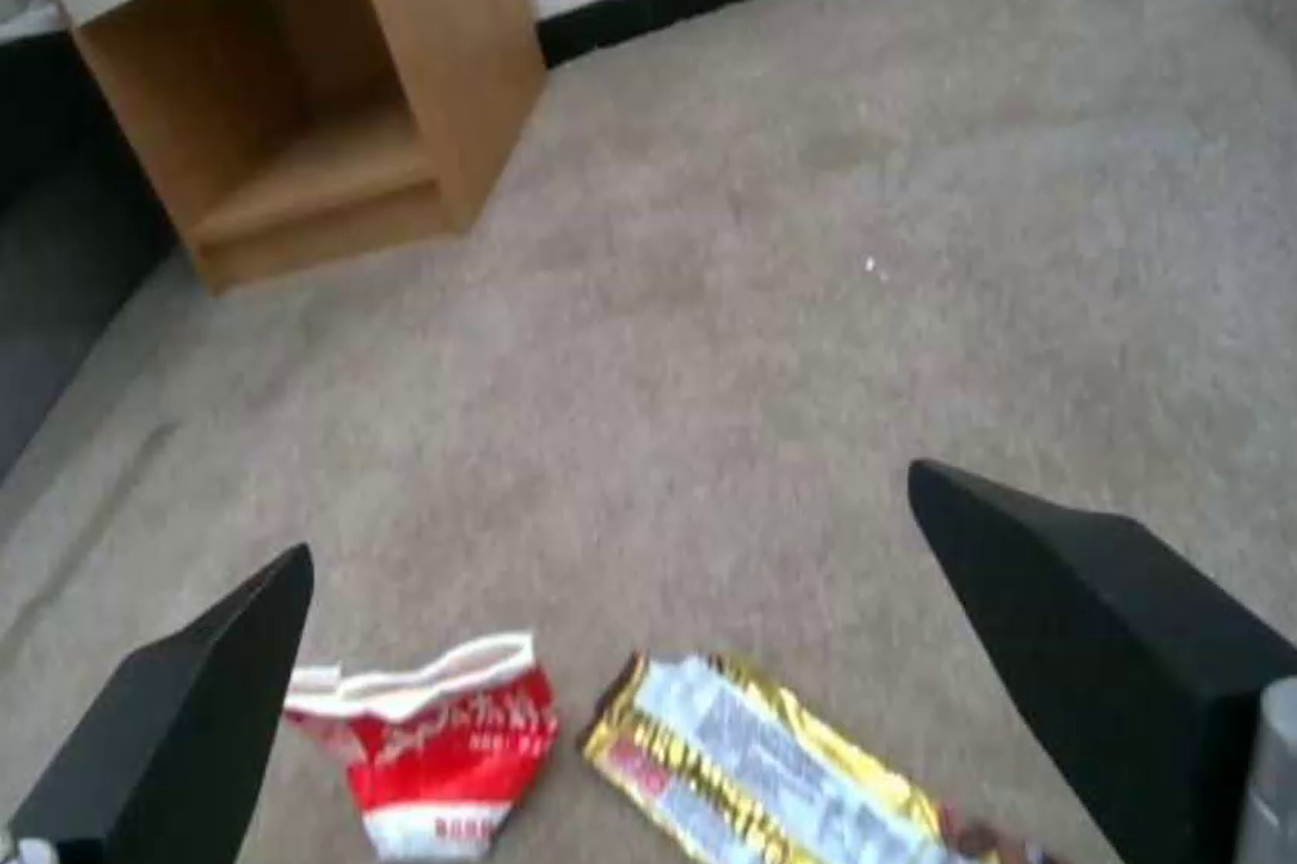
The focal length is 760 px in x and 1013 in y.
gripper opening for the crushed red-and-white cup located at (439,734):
8.5 centimeters
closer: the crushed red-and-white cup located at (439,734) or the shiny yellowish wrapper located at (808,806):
the shiny yellowish wrapper
